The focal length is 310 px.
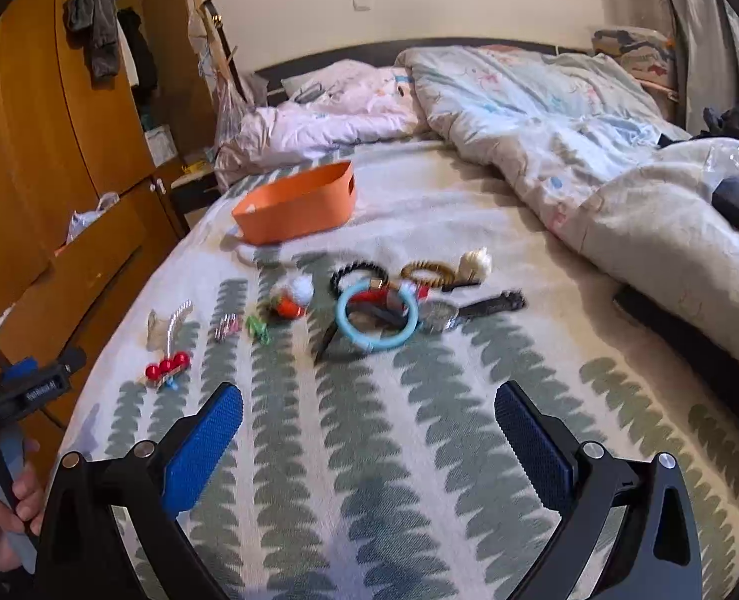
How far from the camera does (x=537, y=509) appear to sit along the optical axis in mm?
128

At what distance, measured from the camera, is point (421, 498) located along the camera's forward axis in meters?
0.150

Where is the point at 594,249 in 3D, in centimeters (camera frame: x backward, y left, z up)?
(-26.0, -23.6, 5.3)

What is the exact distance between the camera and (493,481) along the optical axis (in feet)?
0.486

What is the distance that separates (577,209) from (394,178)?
383mm

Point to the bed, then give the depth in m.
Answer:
(424, 477), 0.159 m

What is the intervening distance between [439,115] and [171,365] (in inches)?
33.50

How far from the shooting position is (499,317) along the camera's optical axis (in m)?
0.251

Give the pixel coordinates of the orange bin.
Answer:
[295,210]

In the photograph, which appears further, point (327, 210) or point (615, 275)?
point (327, 210)

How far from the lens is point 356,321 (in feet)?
0.903

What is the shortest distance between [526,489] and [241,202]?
1.795ft

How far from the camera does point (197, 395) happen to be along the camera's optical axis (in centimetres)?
26.1

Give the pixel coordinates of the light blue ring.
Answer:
(377,317)

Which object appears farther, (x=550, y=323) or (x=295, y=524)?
(x=550, y=323)

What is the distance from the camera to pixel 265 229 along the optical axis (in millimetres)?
448

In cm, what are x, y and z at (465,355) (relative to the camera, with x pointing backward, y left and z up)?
(-22.4, -7.3, -4.2)

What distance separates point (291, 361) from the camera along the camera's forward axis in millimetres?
270

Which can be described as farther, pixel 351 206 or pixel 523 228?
pixel 351 206

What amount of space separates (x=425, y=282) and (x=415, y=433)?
0.163 meters
